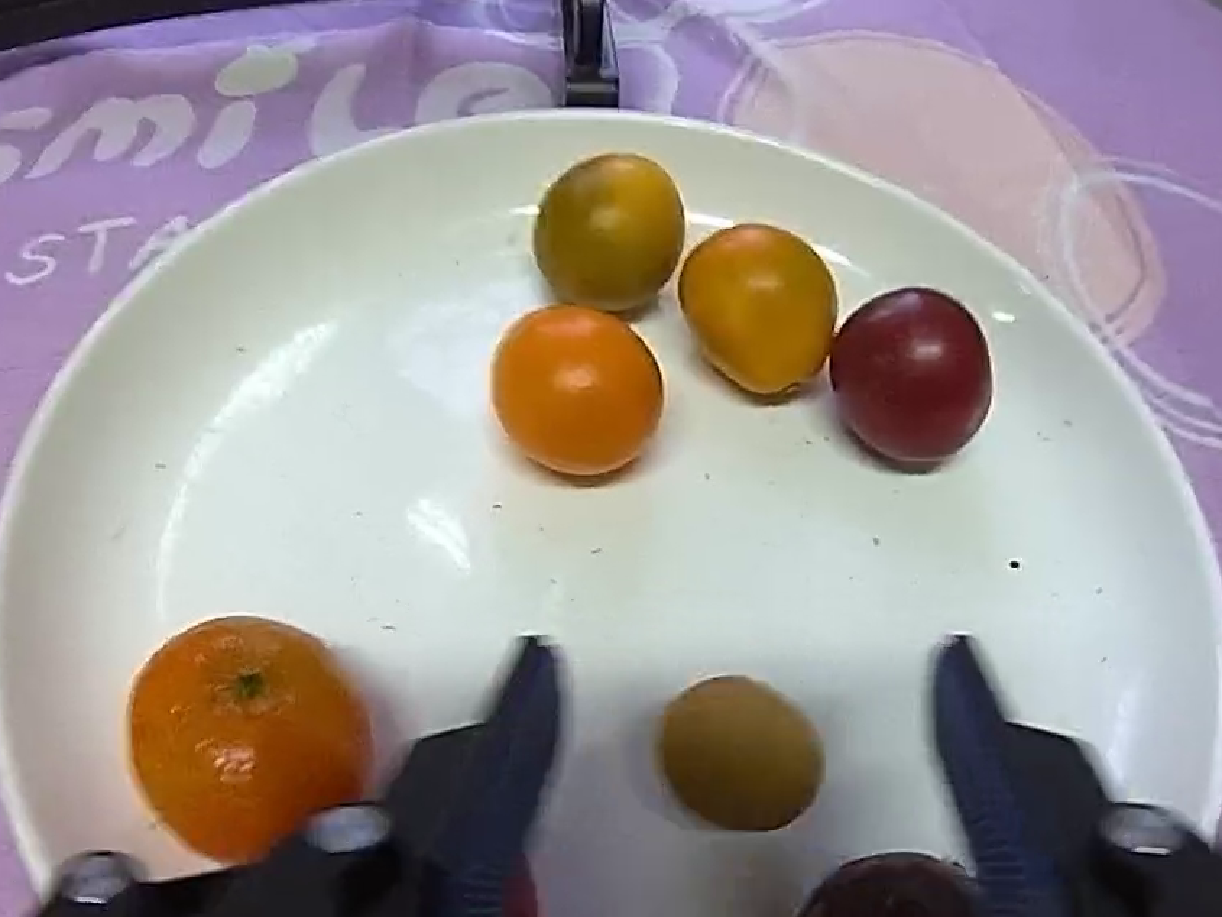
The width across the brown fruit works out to 29 millimetres.
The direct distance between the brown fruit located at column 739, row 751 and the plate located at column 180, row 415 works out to 143 millimetres.
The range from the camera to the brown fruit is 144 millimetres.
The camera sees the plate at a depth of 174 millimetres.
